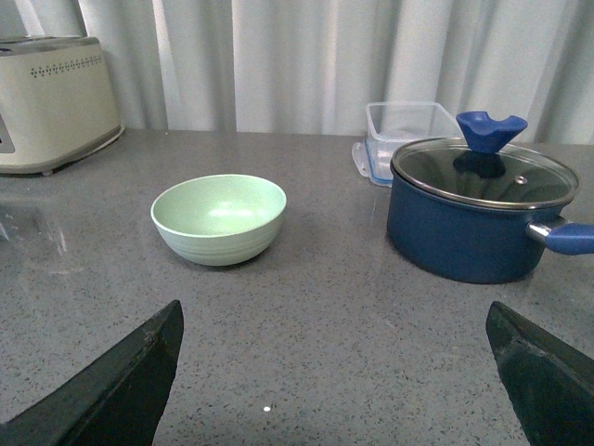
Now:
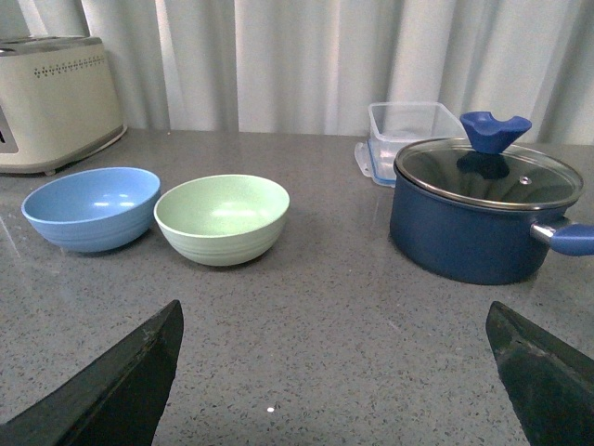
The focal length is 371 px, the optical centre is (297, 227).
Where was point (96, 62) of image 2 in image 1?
[93, 62]
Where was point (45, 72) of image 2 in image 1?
[41, 73]
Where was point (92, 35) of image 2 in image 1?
[89, 35]
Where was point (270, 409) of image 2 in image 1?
[266, 408]
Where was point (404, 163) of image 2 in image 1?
[400, 162]
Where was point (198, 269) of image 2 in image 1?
[195, 269]
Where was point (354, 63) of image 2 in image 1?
[351, 63]
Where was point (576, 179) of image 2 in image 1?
[572, 179]
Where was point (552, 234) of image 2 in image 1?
[548, 233]
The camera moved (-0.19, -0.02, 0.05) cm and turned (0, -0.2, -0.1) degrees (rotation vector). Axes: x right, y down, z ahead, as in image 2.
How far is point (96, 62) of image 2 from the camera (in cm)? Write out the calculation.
Match in image 1: (93, 62)
Lens distortion: small
With the camera's turn undone = (93, 62) rotated by (0, 0.2, 0.1) degrees = (95, 62)
Shift in x = 95 - 96 = -1 px, too small to triangulate
Depth ≈ 65.4 cm
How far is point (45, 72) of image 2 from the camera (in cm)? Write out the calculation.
Match in image 1: (41, 73)
Lens distortion: small
With the camera's turn undone = (41, 73) rotated by (0, 0.2, 0.1) degrees = (43, 73)
Shift in x = 43 - 45 = -2 px, too small to triangulate
Depth ≈ 53.5 cm
